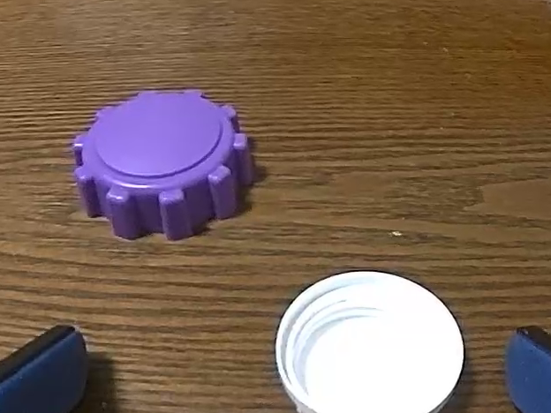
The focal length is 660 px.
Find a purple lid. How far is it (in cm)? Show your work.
Position in the image: (162, 161)
Edge pixels: (75, 173), (249, 157)
Apparent size = √((249 - 75)² + (173 - 157)²) = 175 px
Real size ≈ 5.2 cm
Depth = focal length · real size / apparent size = 660 · 5.2 / 175 = 19.6 cm
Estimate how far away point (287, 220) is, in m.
0.19
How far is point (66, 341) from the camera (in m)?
0.13
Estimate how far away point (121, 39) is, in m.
0.27
